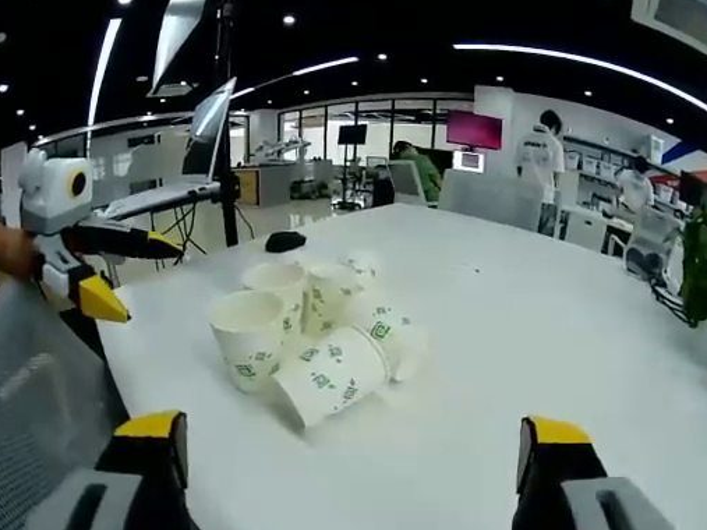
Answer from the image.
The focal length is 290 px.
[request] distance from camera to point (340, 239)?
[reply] 746 mm
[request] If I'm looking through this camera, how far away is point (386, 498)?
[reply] 164 mm
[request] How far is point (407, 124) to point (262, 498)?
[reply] 5626 mm
